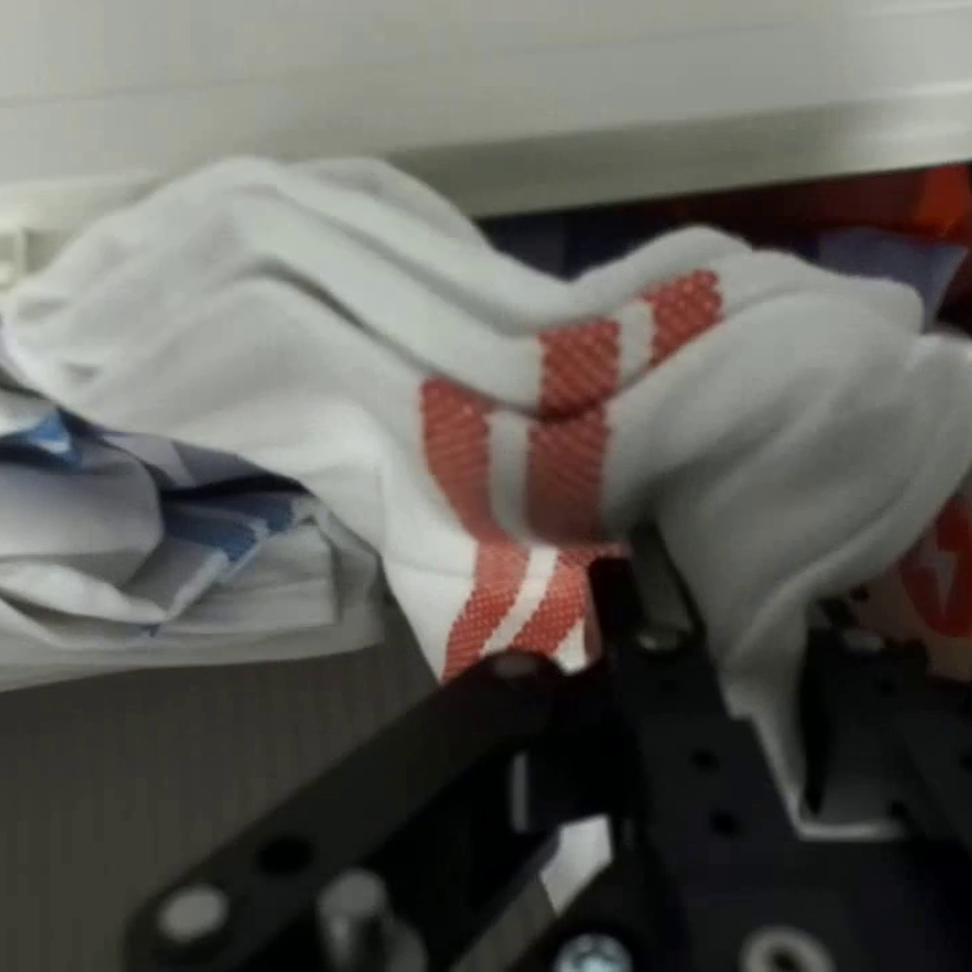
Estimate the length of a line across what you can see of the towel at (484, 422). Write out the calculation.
Real size ≈ 13.4 cm
Opposite edges: (30, 280), (901, 553)
Size in the image = sqrt((901 - 30)^2 + (553 - 280)^2) = 913 px
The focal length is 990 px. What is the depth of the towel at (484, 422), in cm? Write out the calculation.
Depth = focal length * real size / size in the image = 990 * 13.4 / 913 = 14.5 cm
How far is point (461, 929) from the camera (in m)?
0.10
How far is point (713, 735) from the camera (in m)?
0.10
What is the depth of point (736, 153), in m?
0.15
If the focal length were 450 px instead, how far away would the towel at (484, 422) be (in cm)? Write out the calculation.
Depth = focal length * real size / size in the image = 450 * 13.4 / 913 = 6.6 cm
